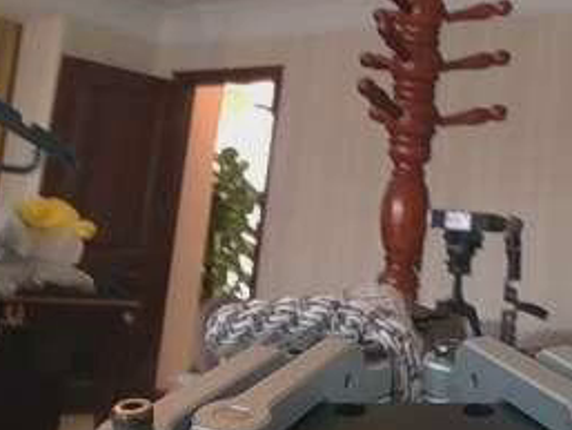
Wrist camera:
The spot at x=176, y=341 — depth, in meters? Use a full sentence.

The depth of the spot at x=176, y=341 is 5.739m.

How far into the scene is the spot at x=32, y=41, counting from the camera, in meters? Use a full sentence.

From the lens, the spot at x=32, y=41 is about 5.330m away.

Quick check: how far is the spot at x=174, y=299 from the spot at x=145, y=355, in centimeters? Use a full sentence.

Taking depth into account, the spot at x=174, y=299 and the spot at x=145, y=355 are 38.8cm apart.

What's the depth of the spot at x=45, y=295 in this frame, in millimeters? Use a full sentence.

From where the picture was taken, the spot at x=45, y=295 is about 3611mm away.

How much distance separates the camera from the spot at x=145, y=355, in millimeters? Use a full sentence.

From the viewpoint of this photo, the spot at x=145, y=355 is 5549mm away.

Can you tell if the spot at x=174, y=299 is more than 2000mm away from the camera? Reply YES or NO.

YES

